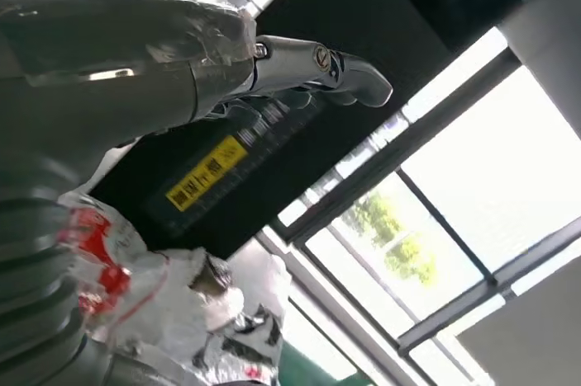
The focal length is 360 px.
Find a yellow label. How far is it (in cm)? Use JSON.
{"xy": [230, 152], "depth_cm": 31.9}
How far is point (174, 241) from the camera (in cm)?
34.6
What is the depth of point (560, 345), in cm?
186.8
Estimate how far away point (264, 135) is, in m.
0.312
